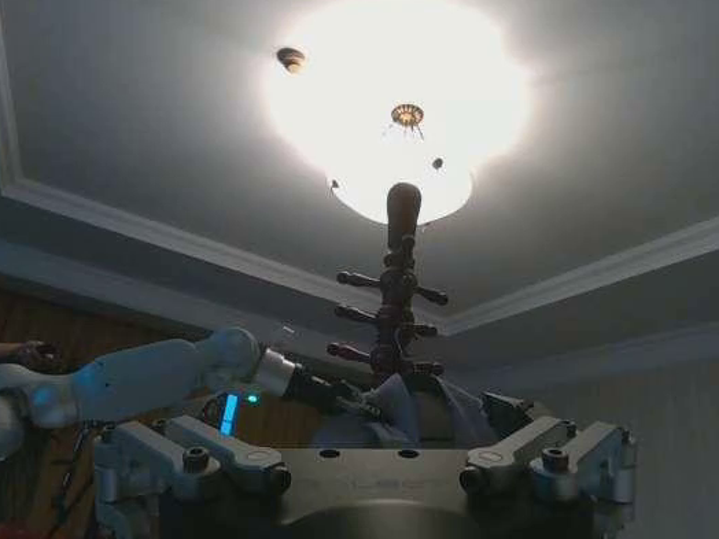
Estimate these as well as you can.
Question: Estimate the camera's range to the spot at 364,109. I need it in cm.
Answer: 237.6 centimeters

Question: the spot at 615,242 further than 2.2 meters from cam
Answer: Yep

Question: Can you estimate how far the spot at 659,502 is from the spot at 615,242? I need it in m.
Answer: 1.855 meters

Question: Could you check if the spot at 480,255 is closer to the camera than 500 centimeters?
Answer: Yep

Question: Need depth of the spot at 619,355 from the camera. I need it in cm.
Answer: 422.5 centimeters

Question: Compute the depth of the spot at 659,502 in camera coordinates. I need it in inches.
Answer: 142.2 inches

